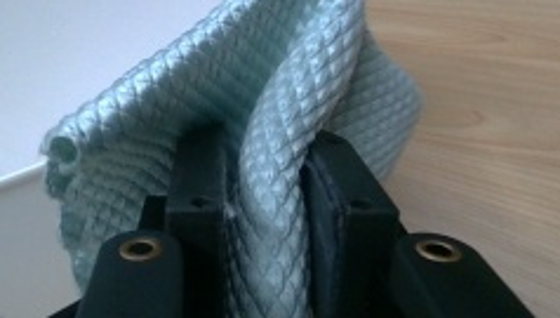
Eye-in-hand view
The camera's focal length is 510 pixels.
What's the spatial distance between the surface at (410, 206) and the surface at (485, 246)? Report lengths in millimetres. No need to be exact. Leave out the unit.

38

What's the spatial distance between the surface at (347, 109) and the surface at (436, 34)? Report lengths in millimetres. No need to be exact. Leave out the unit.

246

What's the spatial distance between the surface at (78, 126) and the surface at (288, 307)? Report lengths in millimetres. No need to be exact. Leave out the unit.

46

